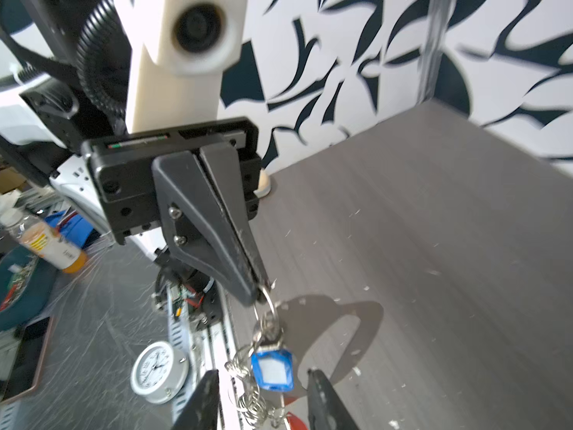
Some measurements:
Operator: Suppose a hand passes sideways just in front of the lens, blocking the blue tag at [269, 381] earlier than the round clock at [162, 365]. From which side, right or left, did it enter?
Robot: right
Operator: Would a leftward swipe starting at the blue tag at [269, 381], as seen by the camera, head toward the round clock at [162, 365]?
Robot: yes
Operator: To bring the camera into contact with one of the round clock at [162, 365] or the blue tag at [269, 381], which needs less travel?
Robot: the blue tag
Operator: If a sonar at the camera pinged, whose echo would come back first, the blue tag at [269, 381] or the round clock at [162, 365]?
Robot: the blue tag
